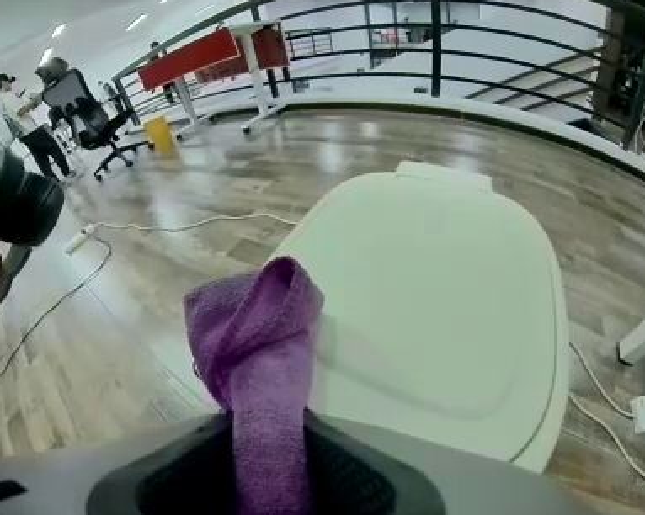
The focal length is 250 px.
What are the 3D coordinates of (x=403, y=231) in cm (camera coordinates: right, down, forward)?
(6.0, -2.0, 19.3)

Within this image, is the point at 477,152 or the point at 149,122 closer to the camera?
the point at 477,152

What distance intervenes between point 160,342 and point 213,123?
2.40m

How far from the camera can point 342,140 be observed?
1.43 metres

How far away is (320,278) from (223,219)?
919mm

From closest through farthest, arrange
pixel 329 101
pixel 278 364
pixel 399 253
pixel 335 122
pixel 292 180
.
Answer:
1. pixel 278 364
2. pixel 399 253
3. pixel 292 180
4. pixel 335 122
5. pixel 329 101

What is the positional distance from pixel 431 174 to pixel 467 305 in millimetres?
175

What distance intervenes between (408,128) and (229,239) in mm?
1279

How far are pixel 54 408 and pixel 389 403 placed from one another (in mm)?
935

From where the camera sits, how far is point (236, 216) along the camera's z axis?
0.98 metres

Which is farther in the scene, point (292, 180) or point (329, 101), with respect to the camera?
point (329, 101)

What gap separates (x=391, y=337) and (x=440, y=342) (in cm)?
2.6

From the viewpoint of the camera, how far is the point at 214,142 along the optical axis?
1.80m

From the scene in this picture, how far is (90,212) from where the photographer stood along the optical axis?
1.32 meters

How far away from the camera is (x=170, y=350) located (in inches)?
22.15

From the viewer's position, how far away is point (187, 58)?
145.4cm

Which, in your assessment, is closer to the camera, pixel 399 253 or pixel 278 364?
pixel 278 364

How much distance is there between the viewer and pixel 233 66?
1844 millimetres

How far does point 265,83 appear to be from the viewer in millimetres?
2229

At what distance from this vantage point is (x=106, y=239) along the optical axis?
1.02 metres

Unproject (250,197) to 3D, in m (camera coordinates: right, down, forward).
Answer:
(-0.307, -0.267, 1.078)

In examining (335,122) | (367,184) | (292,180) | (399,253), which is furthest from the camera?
(335,122)

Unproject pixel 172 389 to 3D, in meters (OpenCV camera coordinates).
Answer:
(-0.349, 0.314, 0.486)
